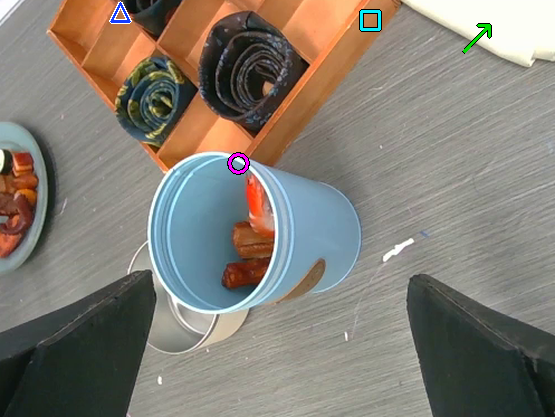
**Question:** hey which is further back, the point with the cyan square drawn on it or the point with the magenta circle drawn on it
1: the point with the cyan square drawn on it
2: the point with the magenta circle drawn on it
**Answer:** 1

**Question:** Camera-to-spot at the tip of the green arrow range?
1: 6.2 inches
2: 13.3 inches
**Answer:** 2

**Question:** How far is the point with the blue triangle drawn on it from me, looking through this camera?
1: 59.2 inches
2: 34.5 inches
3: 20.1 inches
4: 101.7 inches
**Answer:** 3

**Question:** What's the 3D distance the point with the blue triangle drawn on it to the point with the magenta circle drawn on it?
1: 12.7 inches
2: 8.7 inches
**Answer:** 1

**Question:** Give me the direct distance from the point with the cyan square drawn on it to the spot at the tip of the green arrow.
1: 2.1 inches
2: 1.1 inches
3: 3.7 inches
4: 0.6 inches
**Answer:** 3

